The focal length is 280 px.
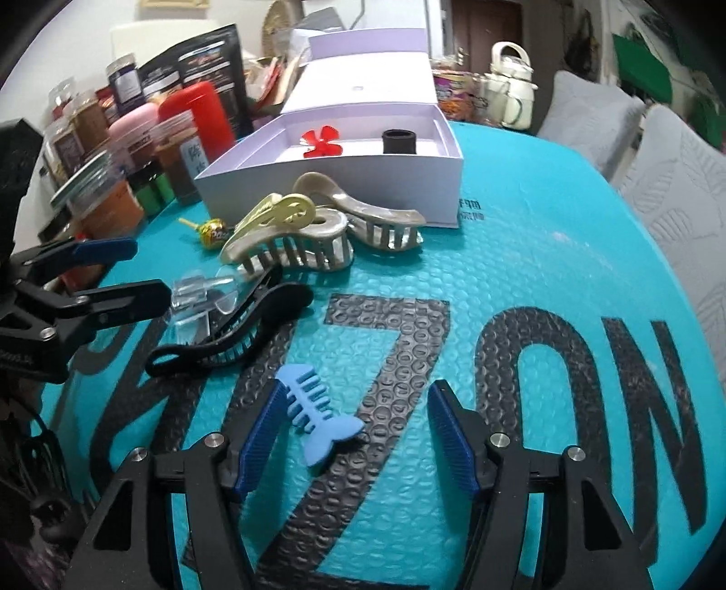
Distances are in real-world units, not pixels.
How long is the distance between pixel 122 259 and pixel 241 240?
11.0cm

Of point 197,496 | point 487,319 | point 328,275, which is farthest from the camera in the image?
point 328,275

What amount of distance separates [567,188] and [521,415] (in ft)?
0.93

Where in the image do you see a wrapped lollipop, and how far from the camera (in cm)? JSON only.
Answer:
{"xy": [213, 233], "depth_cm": 20.1}

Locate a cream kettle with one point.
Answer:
[510, 86]

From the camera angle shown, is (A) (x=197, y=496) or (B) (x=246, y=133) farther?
(B) (x=246, y=133)

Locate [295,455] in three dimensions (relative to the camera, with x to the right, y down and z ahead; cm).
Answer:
(-2.7, 6.5, 11.1)

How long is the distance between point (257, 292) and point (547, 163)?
381mm

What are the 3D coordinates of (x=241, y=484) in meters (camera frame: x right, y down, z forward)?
(-0.031, 0.047, 0.059)

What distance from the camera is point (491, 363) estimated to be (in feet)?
0.42

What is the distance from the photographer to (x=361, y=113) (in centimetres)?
31.2

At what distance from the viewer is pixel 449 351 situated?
13.6 cm

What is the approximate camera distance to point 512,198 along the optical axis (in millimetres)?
223

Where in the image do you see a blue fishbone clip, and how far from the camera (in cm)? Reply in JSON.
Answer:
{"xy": [312, 412], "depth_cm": 11.5}

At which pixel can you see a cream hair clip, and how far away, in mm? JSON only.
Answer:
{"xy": [272, 215], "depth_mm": 162}

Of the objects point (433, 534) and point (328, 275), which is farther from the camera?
point (328, 275)

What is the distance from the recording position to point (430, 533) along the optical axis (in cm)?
8.4

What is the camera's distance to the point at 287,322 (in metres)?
0.16

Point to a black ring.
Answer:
(399, 141)

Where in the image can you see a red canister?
(199, 118)

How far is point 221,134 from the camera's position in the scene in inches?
13.23

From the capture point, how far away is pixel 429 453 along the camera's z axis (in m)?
0.11
